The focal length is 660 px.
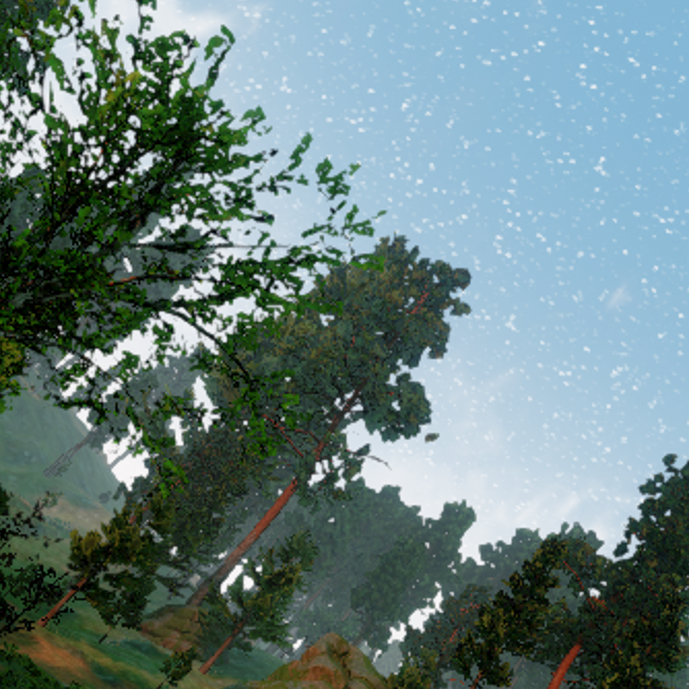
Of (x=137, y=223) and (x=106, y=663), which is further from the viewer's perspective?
(x=106, y=663)

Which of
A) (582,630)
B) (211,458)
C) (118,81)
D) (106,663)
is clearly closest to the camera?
(118,81)

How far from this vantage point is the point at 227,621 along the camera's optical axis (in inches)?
2669

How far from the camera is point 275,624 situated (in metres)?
62.5

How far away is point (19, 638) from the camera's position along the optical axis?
35626 millimetres

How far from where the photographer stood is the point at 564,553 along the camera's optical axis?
1916 inches

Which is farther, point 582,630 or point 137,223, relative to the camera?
point 582,630

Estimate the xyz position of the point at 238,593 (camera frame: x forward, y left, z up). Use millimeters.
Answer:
(62785, 10717, -24996)

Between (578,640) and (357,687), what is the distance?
29.7m

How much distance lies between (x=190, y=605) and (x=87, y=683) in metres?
34.8

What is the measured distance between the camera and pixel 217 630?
66.6 meters

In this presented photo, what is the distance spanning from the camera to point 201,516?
6699 centimetres

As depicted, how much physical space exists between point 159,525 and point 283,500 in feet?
107

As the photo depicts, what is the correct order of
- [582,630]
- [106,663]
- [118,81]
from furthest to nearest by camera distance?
[582,630]
[106,663]
[118,81]

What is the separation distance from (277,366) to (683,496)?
45.3 meters

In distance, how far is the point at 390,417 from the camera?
76767 mm

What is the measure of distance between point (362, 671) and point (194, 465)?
38.2 m

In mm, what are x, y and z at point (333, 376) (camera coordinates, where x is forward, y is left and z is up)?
(78383, 1591, -4228)

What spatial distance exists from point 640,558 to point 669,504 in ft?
19.6

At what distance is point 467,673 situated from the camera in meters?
43.9

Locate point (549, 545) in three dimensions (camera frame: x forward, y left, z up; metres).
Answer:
(49.27, -15.33, -15.40)

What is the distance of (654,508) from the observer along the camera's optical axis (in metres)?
63.6
